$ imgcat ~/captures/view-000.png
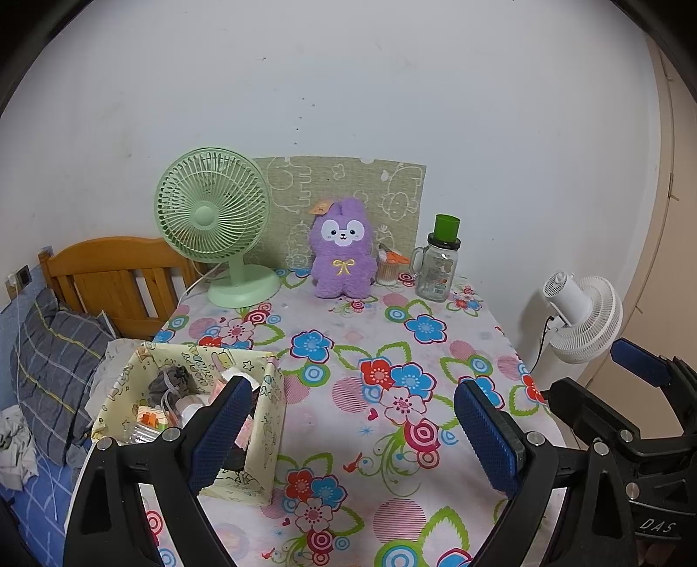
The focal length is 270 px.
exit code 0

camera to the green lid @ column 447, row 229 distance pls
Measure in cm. ~49.9cm
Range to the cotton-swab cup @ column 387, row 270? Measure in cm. ~60.5cm
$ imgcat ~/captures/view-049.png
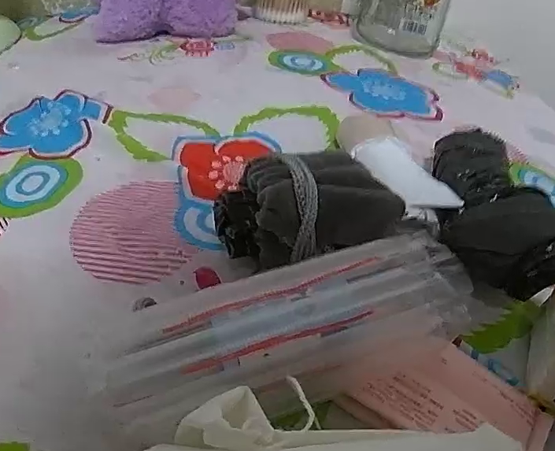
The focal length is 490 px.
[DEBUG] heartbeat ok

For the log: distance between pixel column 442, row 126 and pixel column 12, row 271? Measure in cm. ~25.8cm
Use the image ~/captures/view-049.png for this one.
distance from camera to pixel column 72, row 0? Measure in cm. ~46.3cm
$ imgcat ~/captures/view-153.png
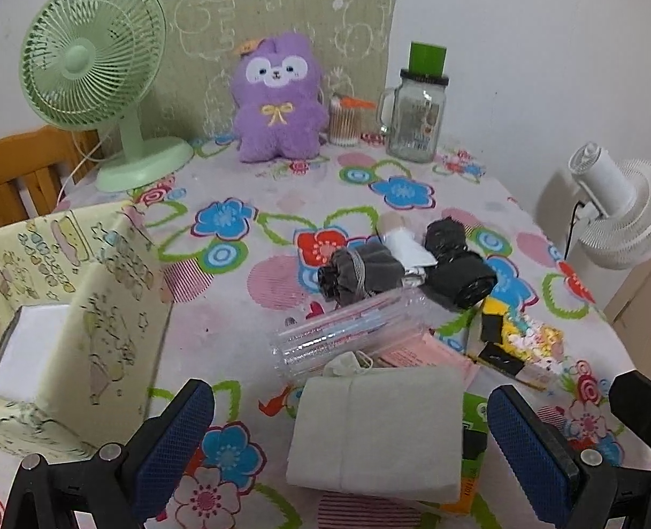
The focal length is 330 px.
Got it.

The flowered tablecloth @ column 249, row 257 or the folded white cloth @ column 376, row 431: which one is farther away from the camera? the flowered tablecloth
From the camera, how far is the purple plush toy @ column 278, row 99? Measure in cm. ~41.7cm
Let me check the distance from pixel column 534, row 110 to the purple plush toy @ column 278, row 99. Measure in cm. ~52.5cm
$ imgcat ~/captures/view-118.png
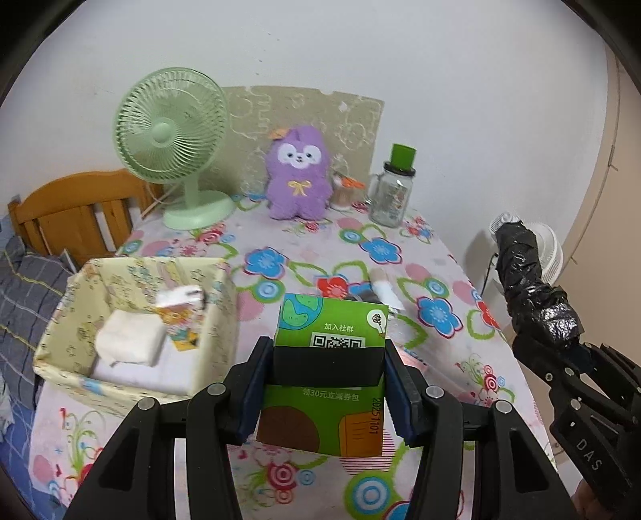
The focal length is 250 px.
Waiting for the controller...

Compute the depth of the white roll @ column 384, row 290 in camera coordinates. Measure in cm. ~34.4cm
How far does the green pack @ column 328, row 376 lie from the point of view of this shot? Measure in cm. ~9.8cm
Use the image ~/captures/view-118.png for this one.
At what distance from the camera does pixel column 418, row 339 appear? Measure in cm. ~30.6cm
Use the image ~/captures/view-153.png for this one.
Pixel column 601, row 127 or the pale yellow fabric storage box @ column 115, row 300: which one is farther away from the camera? pixel column 601, row 127
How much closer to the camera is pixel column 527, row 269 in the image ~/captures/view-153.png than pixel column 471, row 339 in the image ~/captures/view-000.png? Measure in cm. 17.7cm
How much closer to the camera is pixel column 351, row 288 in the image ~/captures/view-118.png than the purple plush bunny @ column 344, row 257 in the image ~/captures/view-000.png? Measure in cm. 16.9cm
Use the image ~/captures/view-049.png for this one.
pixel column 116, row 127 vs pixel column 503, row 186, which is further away pixel column 116, row 127
